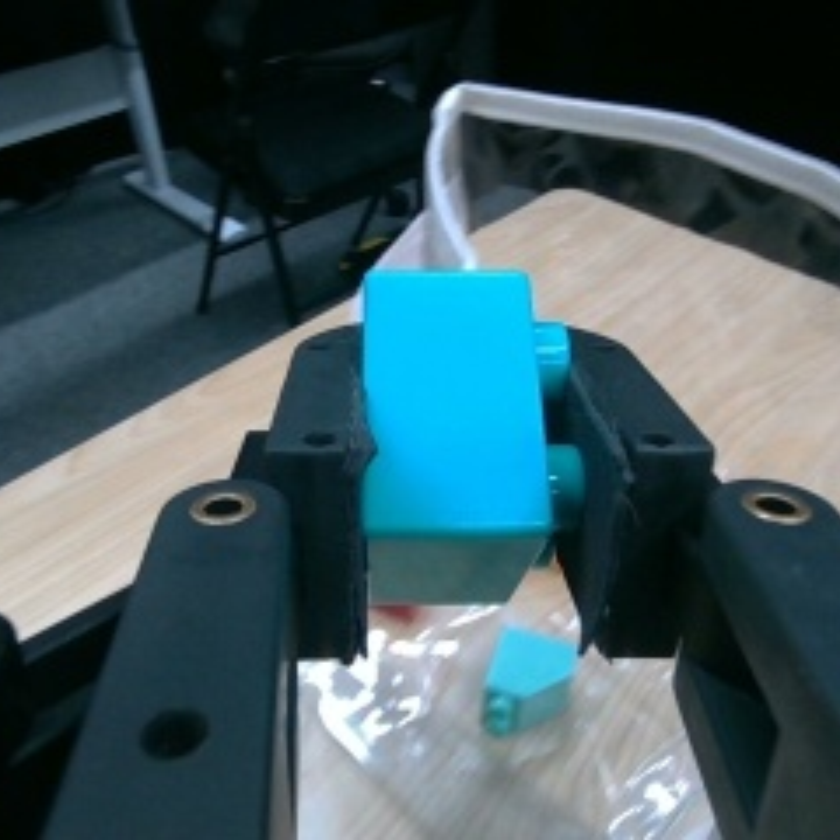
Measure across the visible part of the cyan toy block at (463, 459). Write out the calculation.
Actual size ≈ 4.8 cm
Endpoints: (463, 271), (463, 600)
Size in the image = 600 - 271 = 329 px
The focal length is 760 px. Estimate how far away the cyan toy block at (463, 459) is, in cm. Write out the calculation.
Distance = focal length * actual size / size in the image = 760 * 4.8 / 329 = 11.1 cm
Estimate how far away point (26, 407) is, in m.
1.457
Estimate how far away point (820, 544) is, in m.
0.071
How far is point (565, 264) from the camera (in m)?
0.571
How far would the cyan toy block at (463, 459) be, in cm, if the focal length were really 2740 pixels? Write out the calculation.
Distance = focal length * actual size / size in the image = 2740 * 4.8 / 329 = 40.0 cm
